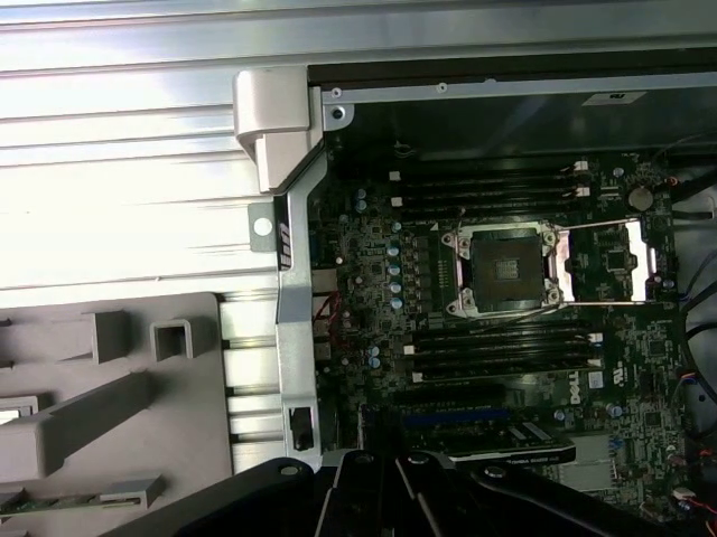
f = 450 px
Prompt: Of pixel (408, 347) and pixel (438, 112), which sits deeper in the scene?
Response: Pixel (408, 347)

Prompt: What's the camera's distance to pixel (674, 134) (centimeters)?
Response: 32.3 cm

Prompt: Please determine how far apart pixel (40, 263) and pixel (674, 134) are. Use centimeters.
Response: 51.0 cm

